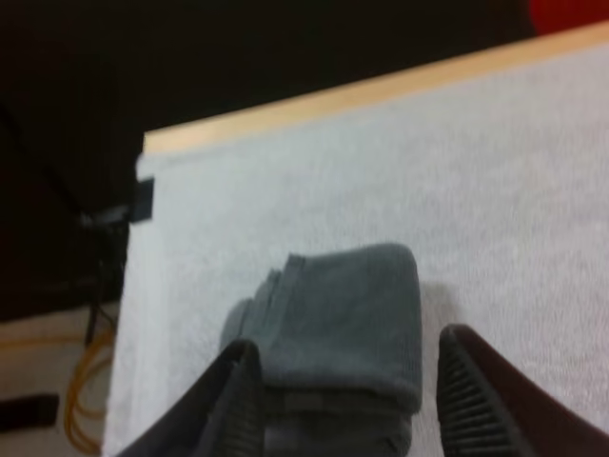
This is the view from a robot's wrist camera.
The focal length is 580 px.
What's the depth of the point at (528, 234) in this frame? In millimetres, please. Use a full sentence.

Looking through the camera, the point at (528, 234) is about 526 millimetres away.

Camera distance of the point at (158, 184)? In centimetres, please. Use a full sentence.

The z-distance from the camera to the point at (158, 184) is 69 centimetres.

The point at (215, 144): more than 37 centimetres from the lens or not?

Yep.

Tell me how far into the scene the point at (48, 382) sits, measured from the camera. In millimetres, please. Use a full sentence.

The range from the camera to the point at (48, 382) is 1423 millimetres.

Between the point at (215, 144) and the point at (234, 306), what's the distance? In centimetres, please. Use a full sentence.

The direct distance between the point at (215, 144) and the point at (234, 306) works out to 25 centimetres.

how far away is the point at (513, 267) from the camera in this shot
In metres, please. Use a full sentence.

From the lens, the point at (513, 267) is about 0.51 metres away.

